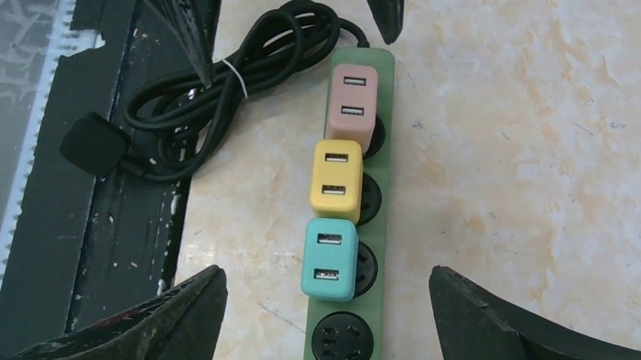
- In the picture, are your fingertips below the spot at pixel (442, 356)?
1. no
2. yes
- 1
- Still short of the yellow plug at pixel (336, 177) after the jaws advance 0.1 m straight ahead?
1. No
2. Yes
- 1
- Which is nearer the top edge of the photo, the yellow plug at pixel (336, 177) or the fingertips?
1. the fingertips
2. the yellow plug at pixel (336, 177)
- 2
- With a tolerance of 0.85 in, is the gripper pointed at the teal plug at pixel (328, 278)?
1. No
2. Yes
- 1
